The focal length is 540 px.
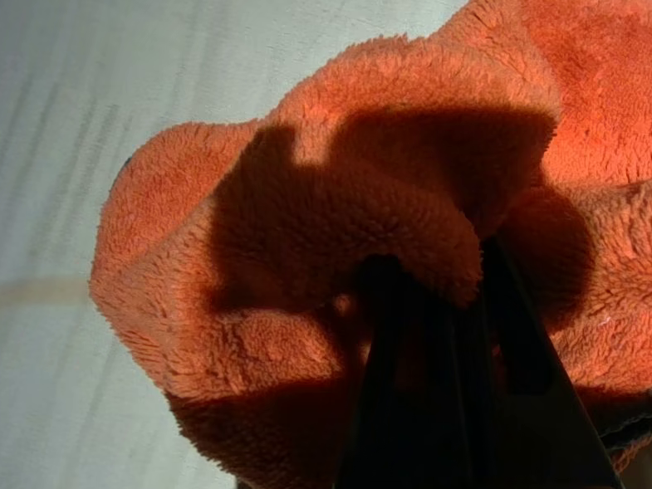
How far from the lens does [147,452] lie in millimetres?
172

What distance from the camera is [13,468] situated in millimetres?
184

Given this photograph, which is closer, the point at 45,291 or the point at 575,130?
the point at 575,130

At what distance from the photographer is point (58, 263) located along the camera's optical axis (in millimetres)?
179

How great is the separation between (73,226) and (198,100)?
55mm

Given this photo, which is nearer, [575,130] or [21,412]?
[575,130]

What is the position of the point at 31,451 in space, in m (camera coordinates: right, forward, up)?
(-0.091, 0.183, -0.065)

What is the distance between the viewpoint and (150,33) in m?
0.169

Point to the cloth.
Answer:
(596, 193)

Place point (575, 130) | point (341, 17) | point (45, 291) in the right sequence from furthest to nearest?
point (45, 291) > point (341, 17) > point (575, 130)

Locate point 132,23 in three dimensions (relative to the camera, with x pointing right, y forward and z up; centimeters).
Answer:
(-5.7, 17.1, 6.6)

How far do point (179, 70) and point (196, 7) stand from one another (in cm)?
1.9

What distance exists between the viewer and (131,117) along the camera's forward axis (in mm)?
172

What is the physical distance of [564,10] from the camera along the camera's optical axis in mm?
115

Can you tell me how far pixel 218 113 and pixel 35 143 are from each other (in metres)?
0.061

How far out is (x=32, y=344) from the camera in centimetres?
18.2

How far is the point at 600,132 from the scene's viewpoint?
115 millimetres
